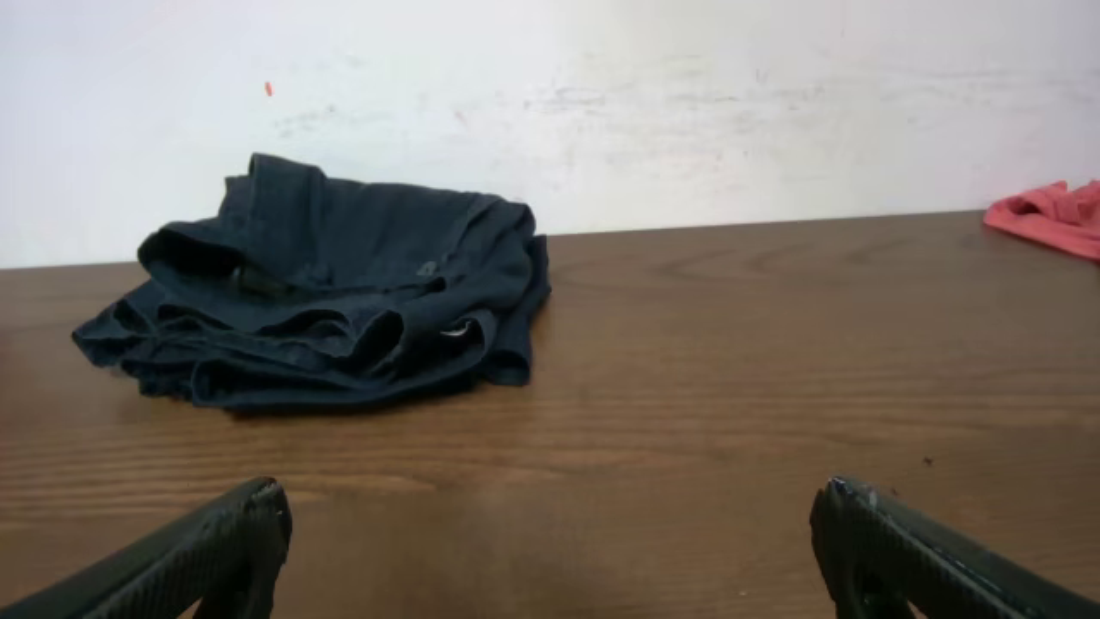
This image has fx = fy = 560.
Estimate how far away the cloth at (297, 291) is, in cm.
36.4
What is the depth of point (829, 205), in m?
0.638
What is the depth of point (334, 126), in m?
0.545
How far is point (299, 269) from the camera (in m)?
0.426
